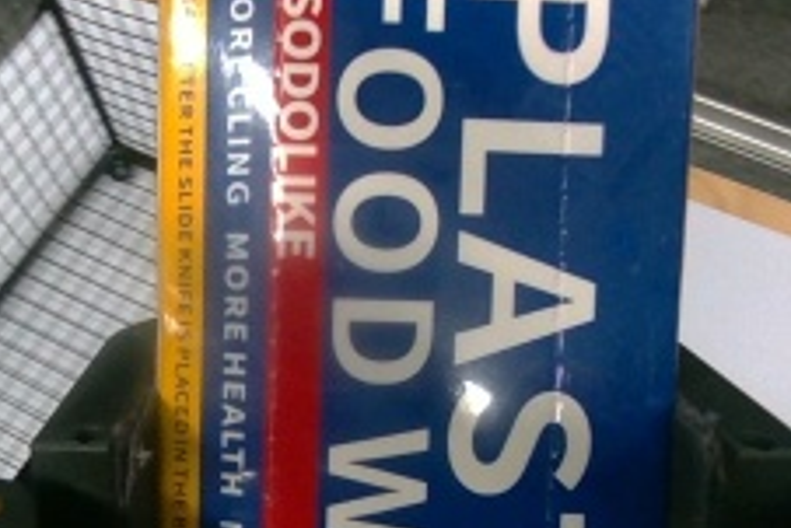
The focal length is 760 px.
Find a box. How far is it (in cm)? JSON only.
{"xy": [425, 92], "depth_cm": 6.7}
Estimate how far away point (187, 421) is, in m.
0.070
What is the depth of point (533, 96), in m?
0.067
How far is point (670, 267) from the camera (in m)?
0.068
